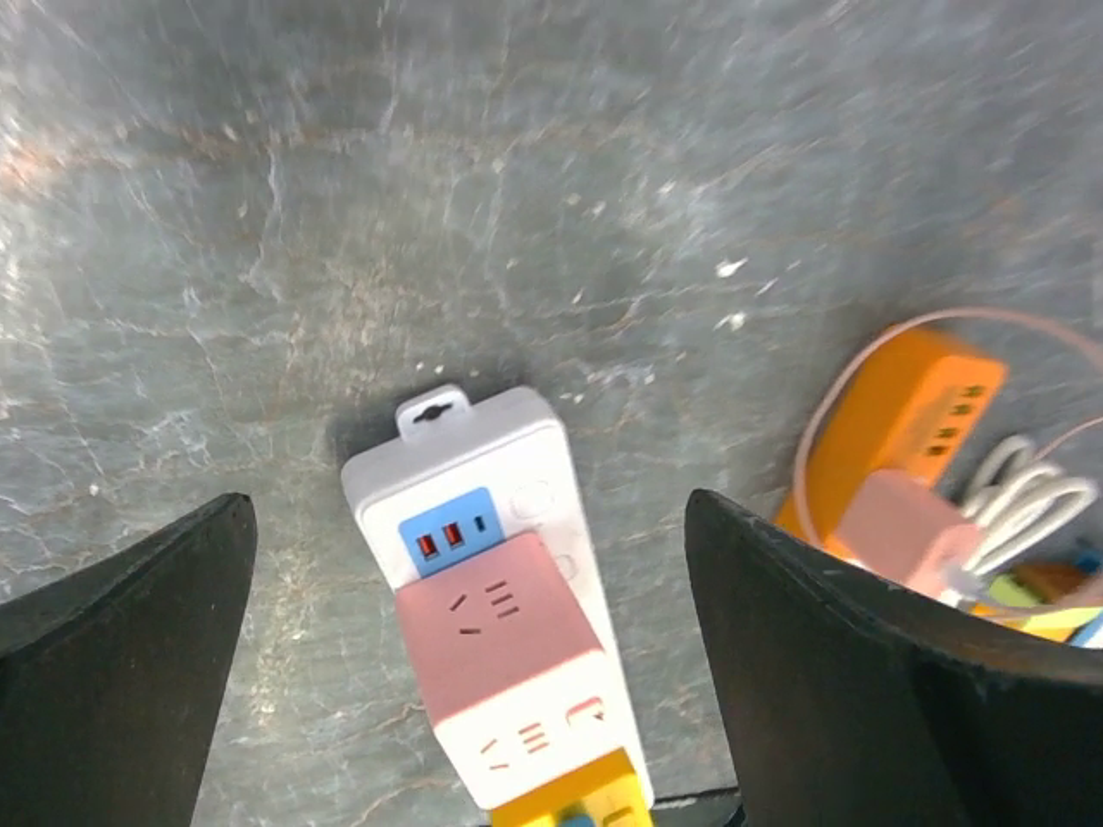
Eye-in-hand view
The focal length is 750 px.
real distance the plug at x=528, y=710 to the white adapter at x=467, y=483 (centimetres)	8
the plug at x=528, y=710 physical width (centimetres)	6
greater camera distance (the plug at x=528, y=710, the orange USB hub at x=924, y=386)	orange USB hub
